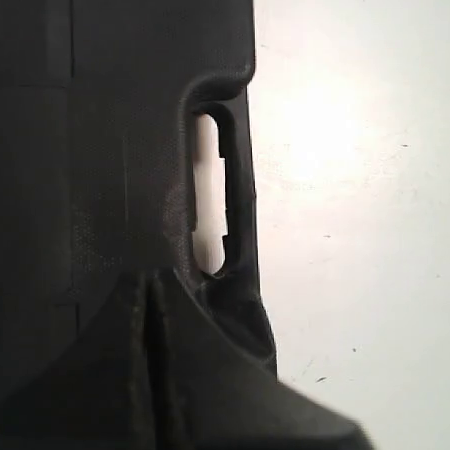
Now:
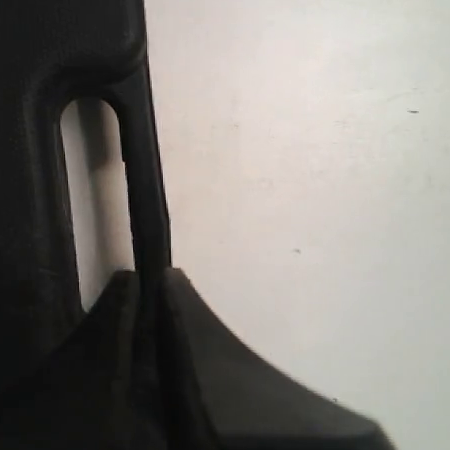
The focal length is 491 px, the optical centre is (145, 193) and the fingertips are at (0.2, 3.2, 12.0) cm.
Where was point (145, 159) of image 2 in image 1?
[243, 154]
